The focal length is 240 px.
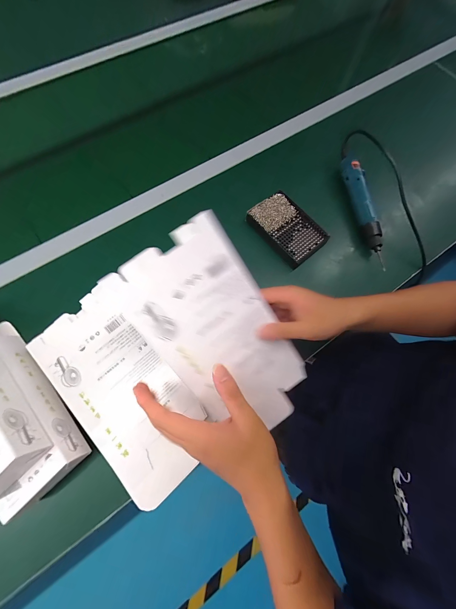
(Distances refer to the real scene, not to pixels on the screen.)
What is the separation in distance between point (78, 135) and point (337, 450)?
3.101ft

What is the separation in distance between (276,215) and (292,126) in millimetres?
298

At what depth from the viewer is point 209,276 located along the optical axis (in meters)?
0.28

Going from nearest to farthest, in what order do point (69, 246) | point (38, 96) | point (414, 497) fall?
1. point (414, 497)
2. point (69, 246)
3. point (38, 96)

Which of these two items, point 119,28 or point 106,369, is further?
point 119,28

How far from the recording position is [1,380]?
30.8cm

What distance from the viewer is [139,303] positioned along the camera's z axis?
275 millimetres

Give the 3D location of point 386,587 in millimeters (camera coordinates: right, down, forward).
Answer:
(152, 272, 234)

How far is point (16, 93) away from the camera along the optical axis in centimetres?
56.8

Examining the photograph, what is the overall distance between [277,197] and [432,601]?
1.698ft

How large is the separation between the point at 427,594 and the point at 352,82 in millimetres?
1699

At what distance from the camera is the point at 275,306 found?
0.32m

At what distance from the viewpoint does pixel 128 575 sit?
2.811 feet

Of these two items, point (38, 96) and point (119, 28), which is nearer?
point (38, 96)

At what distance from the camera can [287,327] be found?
0.30 meters

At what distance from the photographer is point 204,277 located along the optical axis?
0.28 m

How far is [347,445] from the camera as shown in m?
0.38

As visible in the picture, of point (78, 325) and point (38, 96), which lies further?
point (38, 96)

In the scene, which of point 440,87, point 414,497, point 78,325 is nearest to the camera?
point 414,497

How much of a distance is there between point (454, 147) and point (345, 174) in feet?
1.39

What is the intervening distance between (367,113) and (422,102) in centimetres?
17.3

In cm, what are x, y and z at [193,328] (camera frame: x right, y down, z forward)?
(-4.1, 2.9, 29.2)

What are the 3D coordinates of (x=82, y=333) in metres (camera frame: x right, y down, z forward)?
(-0.223, 0.044, 0.373)
